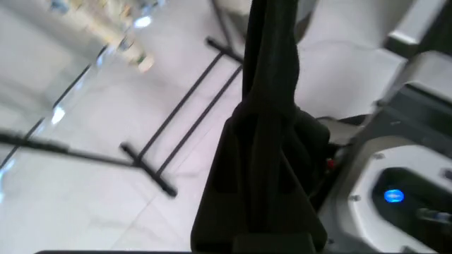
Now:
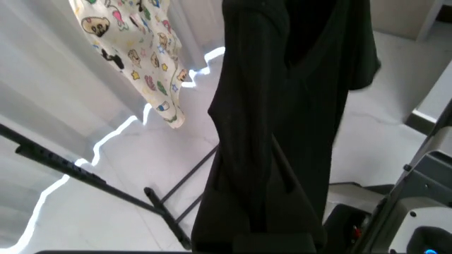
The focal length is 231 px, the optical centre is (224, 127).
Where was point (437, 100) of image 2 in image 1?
[418, 18]
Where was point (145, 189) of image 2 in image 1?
[122, 144]
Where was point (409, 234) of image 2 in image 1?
[375, 176]
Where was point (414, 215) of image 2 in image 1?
[382, 156]
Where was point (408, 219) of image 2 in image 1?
[375, 161]
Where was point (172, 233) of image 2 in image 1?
[154, 186]
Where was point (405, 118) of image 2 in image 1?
[383, 42]
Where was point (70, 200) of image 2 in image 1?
[46, 164]
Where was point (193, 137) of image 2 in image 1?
[163, 85]
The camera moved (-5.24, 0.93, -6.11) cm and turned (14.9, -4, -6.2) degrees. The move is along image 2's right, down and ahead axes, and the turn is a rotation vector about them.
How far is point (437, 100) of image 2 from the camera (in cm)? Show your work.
Match in image 1: (418, 18)
Lens distortion: small
Without the rotation = (418, 18) rotated by (-14.9, 4, 6.2) degrees = (439, 102)
Shift in x = 439 − 437 = 2 px, too small to triangulate
Estimated depth ≈ 89.8 cm
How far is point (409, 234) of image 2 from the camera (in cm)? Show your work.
Match in image 1: (375, 176)
Lens distortion: small
Without the rotation = (375, 176) rotated by (-14.9, 4, 6.2) degrees = (407, 269)
Shift in y = 269 − 234 = 35 px
Pixels from centre = 269 − 127 = 142 px
Depth = (focal length × move down − pixels from centre × move ahead) ÷ shift = (231 × 0.93 − 142 × (-6.11)) ÷ 35 = (214.83 − (-867.62)) ÷ 35 = 1082.45 ÷ 35 = 30.9 cm
